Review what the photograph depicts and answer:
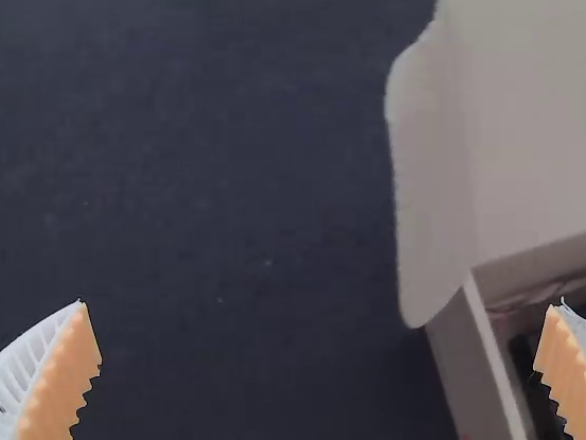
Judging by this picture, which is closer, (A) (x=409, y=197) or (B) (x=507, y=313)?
(A) (x=409, y=197)

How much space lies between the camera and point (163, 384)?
31.9 centimetres

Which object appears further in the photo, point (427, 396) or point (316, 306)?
point (316, 306)

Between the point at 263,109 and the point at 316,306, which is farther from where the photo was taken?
the point at 263,109

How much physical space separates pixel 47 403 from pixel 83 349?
0.076 feet

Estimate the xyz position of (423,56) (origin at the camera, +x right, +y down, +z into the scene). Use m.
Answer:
(0.042, -0.053, 0.180)

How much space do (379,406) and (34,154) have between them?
298mm

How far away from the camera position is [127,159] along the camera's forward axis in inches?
15.29

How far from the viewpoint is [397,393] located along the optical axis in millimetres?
313

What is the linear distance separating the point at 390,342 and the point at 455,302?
7.6 cm

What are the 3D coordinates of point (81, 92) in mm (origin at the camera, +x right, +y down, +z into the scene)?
(-166, -99, 418)

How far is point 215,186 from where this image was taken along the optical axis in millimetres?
376

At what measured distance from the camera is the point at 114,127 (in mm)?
401

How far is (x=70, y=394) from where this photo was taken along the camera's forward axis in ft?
0.367

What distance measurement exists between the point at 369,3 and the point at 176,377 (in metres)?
0.328

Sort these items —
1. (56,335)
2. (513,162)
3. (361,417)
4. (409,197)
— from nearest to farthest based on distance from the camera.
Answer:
1. (56,335)
2. (409,197)
3. (513,162)
4. (361,417)

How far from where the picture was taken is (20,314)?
338 mm

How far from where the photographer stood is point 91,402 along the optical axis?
1.027 ft

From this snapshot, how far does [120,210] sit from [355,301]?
16.3 centimetres

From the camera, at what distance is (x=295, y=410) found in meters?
0.311

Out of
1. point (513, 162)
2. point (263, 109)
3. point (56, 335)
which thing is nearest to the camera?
point (56, 335)

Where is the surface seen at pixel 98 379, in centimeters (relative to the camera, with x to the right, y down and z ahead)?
(-11.7, 9.4, 31.9)

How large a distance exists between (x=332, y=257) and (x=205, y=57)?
18.8 cm
